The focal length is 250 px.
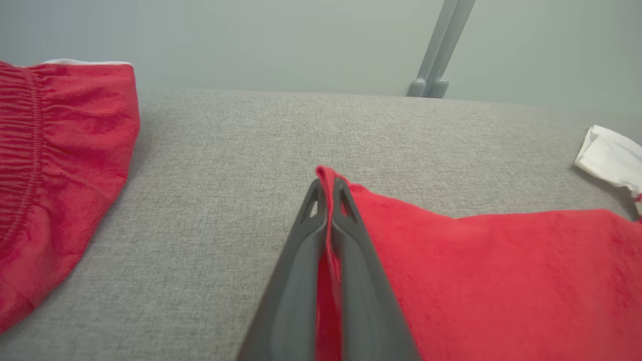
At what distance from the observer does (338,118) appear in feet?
0.709

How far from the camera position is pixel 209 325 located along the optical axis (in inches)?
4.06

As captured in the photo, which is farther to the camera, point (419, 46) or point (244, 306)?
point (419, 46)

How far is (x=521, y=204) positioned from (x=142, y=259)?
0.226 meters

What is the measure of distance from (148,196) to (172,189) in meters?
0.014

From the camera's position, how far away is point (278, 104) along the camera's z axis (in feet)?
0.747

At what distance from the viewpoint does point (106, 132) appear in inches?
5.36

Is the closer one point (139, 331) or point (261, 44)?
point (139, 331)

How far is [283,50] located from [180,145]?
1.292 ft

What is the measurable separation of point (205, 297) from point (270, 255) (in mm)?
34

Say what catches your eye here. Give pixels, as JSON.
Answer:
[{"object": "red cloth", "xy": [501, 281]}]

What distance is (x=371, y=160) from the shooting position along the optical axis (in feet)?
0.589

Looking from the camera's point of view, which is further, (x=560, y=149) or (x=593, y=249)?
(x=560, y=149)

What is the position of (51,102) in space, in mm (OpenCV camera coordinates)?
(-135, -36, 116)

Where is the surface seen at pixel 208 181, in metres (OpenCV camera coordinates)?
(-0.072, 0.005, 0.156)

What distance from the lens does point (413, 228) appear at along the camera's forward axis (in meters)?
0.139

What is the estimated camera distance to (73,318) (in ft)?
0.328

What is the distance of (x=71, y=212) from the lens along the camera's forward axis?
11.5 centimetres
